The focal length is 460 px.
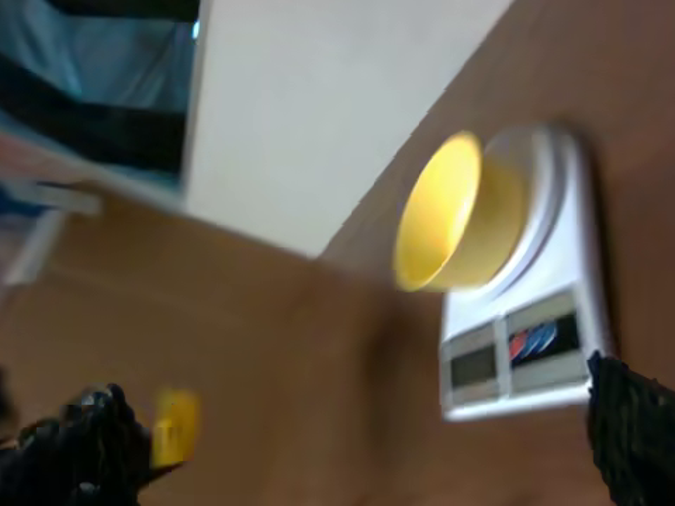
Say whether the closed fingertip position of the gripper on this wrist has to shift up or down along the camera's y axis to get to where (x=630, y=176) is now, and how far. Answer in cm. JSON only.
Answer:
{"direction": "up", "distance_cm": 8.2}

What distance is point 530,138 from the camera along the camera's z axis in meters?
0.326

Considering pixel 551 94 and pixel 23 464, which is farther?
pixel 551 94

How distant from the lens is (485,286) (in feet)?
1.066

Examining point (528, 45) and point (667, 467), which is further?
point (528, 45)

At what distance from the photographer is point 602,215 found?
0.286m

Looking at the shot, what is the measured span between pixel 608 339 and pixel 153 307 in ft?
3.096

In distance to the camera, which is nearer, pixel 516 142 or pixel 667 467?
pixel 667 467

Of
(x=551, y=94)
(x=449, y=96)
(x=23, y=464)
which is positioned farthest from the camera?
(x=449, y=96)

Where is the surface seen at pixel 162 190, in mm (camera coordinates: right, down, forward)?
(-425, -152, 1118)

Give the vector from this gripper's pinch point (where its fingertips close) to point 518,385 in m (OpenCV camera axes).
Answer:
(0.112, 0.049, 0.190)

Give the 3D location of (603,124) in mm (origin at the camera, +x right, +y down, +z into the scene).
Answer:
(187, -90, 313)

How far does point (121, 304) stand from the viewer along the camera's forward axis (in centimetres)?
98.7

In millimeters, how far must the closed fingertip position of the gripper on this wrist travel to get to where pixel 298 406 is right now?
766

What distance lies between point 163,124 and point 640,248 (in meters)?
0.924

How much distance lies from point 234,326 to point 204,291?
0.107m

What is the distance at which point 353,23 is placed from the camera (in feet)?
1.986

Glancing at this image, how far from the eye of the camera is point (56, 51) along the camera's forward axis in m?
0.867

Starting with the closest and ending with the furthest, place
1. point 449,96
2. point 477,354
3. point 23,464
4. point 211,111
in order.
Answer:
point 23,464 → point 477,354 → point 449,96 → point 211,111

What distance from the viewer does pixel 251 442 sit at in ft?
3.151

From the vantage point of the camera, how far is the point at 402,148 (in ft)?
2.476

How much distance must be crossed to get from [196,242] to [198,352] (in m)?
0.265

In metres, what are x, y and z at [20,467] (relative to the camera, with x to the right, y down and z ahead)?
(-0.046, 0.031, 0.066)

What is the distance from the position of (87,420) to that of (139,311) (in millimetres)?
995

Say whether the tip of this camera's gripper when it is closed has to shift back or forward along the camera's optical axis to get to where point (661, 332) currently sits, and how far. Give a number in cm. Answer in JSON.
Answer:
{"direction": "forward", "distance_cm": 12.8}

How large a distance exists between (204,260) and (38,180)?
0.407 m

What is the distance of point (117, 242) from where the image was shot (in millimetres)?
1038
